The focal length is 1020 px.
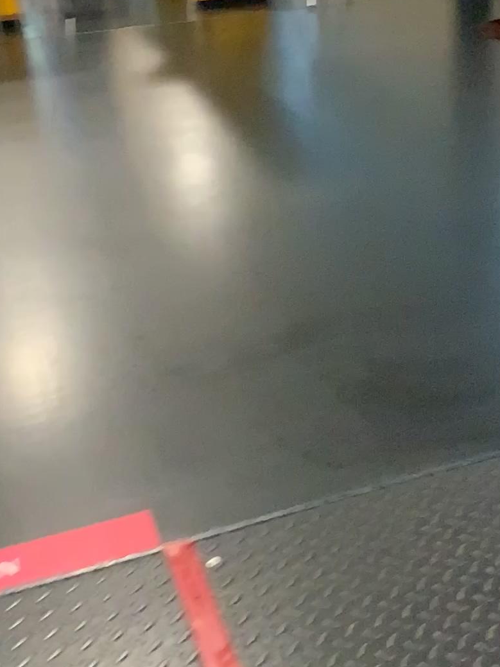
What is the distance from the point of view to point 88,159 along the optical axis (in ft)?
11.6

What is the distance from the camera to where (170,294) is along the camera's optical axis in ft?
8.30

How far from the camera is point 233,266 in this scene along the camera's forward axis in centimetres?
265

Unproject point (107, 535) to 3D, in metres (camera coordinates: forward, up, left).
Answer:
(1.74, -0.33, 0.23)

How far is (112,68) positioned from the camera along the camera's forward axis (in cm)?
472

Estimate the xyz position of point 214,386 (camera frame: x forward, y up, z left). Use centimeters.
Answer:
(213, -11, 7)

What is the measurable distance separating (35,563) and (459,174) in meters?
1.96

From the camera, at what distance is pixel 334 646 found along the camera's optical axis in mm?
1474

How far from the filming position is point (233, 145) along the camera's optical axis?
3.56 metres

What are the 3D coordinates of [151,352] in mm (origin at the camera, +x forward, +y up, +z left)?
(2280, -40, 216)

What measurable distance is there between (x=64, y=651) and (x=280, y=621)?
31 cm

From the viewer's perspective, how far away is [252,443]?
1.94 metres

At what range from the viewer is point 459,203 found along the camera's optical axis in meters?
2.93

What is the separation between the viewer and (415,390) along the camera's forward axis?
2054mm
